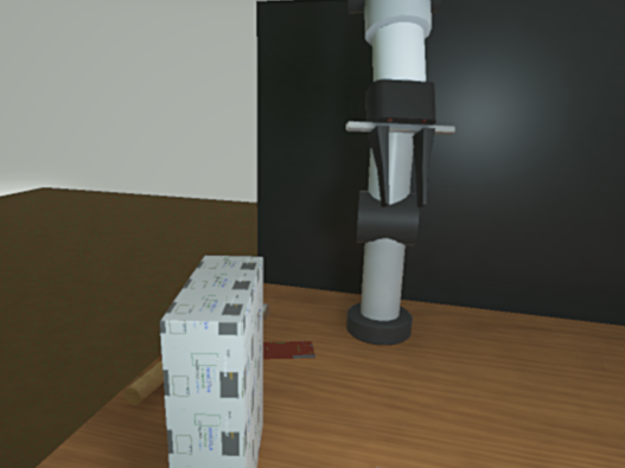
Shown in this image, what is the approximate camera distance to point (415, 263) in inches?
42.00

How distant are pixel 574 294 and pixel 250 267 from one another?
79.8cm

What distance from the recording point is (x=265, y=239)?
1.14m

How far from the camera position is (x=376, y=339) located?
2.522 ft

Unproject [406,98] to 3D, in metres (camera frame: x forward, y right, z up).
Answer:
(0.460, 0.087, 0.126)

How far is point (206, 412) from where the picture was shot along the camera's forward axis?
14.70 inches

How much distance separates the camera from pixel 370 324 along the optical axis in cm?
77.0

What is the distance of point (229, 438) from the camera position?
14.95 inches

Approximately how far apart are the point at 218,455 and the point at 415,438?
10.47 inches

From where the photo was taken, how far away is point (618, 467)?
0.53 m

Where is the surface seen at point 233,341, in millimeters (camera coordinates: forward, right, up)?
(358, -60, -81)

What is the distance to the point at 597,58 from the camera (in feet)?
2.95

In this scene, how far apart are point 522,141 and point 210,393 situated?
32.34 inches

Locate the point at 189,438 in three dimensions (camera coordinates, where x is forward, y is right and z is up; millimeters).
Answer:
(380, -99, -165)

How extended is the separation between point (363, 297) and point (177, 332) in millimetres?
480

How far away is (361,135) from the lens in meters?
1.03
